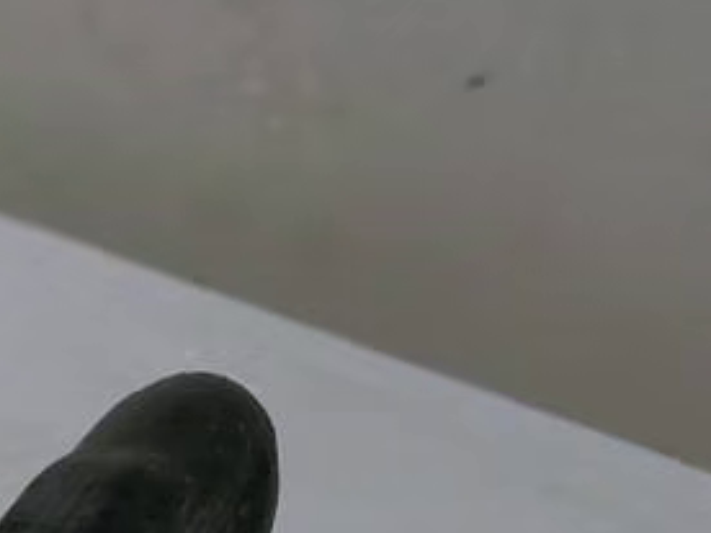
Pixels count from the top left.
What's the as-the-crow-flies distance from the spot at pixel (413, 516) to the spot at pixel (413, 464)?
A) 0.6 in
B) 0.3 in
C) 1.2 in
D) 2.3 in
C
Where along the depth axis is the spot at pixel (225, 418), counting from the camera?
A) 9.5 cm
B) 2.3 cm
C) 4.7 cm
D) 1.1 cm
A
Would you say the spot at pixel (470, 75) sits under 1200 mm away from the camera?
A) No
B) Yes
B
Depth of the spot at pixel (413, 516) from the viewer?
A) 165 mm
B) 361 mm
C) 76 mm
B
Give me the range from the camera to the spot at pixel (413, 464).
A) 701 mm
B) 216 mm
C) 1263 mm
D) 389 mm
D
